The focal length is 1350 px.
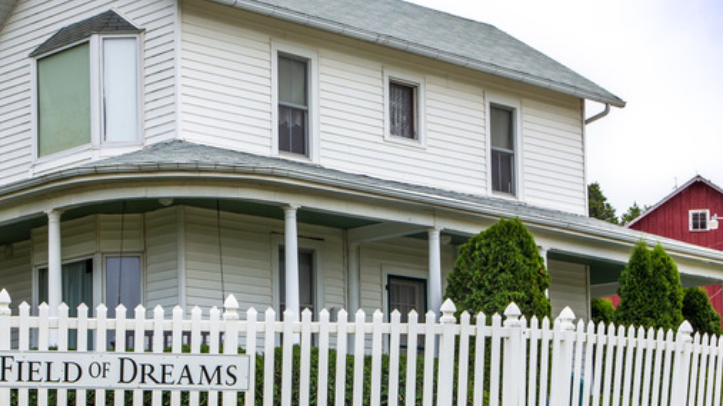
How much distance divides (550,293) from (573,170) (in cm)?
217

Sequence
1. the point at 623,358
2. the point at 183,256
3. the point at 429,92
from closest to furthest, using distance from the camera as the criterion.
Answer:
1. the point at 623,358
2. the point at 183,256
3. the point at 429,92

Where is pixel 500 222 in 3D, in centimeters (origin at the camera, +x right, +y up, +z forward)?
(174, -24, 1680)

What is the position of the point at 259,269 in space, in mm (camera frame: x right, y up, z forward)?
(-1341, -872, 17678)

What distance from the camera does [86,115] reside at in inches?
701

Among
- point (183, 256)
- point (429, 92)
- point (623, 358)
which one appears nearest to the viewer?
point (623, 358)

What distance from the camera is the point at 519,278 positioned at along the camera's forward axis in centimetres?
1650

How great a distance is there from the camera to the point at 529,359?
39.2 ft

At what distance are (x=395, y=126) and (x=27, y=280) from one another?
5.78m

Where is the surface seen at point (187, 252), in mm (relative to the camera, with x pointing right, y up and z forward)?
(-2171, -616, 16823)

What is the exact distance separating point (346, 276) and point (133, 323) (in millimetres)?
8277

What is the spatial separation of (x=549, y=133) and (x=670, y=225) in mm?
24191

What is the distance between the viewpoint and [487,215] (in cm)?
1800

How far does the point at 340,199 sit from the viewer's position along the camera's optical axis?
16.4 m

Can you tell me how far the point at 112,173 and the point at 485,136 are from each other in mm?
7518

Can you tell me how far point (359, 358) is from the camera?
10976 millimetres

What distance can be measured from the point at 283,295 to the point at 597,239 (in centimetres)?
488

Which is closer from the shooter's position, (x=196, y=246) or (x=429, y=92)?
(x=196, y=246)

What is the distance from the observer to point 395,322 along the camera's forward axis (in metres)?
11.0

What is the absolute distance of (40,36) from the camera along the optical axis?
19.2 meters

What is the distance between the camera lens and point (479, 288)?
16752mm

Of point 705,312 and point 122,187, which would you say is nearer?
point 122,187
